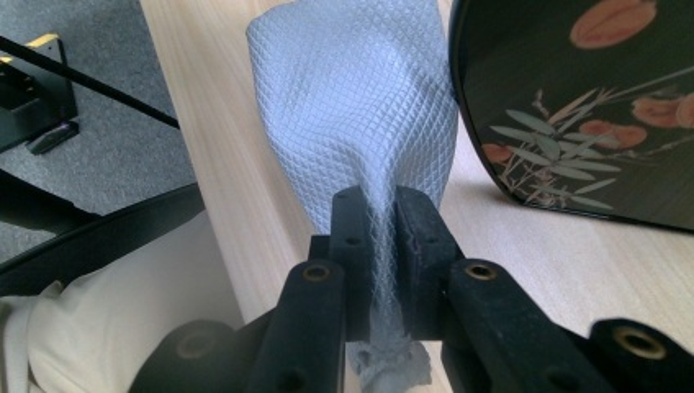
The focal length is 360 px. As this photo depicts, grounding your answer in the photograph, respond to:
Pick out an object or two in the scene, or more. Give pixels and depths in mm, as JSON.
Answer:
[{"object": "pale blue-grey waffle cloth", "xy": [360, 105], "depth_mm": 102}]

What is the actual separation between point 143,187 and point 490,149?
1020 mm

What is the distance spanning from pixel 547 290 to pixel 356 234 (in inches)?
5.70

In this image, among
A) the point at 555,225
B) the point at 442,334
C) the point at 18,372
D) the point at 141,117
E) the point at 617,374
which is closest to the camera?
the point at 617,374

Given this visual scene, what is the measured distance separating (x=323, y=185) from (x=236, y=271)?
0.403ft

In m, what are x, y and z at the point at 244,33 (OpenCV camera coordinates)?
(-0.070, -0.111, 0.242)

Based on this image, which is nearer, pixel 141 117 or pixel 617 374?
pixel 617 374

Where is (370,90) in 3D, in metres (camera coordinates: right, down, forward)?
(0.007, -0.030, 0.103)

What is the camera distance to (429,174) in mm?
109

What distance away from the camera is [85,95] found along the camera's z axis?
3.507 ft

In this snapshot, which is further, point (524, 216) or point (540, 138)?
point (524, 216)

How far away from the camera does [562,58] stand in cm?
10.2

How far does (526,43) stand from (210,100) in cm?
19.5

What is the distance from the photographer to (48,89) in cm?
104.9

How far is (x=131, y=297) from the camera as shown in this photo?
0.29 metres

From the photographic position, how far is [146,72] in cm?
104.1

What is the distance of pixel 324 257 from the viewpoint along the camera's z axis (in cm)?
8.0

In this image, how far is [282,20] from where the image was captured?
0.362 ft
